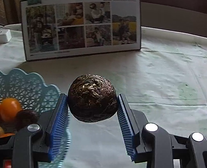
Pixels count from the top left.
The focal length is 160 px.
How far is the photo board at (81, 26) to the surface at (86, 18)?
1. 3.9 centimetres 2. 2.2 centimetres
2
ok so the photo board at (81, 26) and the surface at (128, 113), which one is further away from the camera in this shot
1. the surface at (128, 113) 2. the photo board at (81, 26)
2
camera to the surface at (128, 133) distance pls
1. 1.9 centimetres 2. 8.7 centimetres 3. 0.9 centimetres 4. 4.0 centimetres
2
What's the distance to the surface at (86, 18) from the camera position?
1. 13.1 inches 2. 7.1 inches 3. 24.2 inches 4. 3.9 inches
1
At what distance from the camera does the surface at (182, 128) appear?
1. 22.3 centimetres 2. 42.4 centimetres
1
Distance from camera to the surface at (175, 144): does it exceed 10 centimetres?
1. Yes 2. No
2
